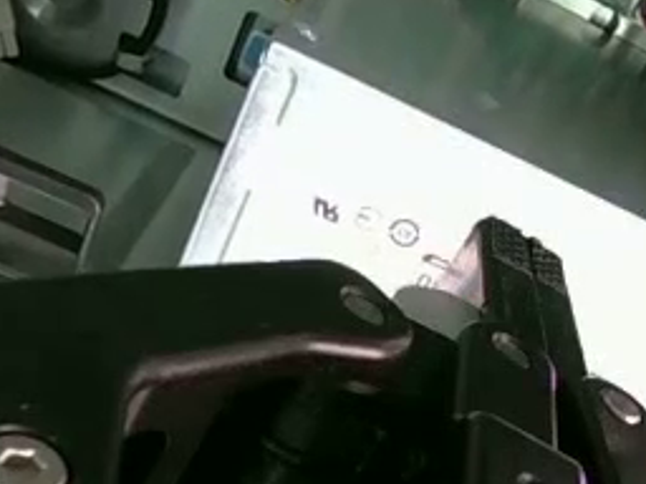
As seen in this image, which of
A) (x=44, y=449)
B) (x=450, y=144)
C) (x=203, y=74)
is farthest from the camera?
(x=203, y=74)

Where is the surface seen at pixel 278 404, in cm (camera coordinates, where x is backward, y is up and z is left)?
(-10.7, -1.7, 0.5)

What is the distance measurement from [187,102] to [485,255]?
234mm

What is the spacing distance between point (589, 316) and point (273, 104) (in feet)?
0.268

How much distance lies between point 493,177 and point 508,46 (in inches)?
2.90

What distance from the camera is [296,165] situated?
0.690 feet

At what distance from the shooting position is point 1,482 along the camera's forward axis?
0.232ft

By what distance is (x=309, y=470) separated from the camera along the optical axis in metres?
0.111

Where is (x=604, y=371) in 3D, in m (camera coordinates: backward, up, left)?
(-0.222, -0.030, -0.064)

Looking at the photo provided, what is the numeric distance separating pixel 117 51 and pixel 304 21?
16.4 cm

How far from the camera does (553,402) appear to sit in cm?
11.5

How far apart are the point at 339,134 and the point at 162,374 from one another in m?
0.121

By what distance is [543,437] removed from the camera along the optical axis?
10.6cm

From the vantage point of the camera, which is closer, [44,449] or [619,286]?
[44,449]

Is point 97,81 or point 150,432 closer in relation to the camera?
point 150,432

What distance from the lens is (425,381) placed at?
0.113 metres

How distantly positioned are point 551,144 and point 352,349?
12.5cm

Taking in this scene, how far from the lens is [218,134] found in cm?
37.2

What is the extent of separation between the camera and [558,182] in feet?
0.667

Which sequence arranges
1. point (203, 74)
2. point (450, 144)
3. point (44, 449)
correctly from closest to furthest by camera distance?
point (44, 449)
point (450, 144)
point (203, 74)

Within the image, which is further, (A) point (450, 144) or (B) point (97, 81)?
(B) point (97, 81)

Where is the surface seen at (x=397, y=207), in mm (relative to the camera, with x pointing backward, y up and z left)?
(-211, 7, -16)

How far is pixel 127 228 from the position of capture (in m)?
0.304
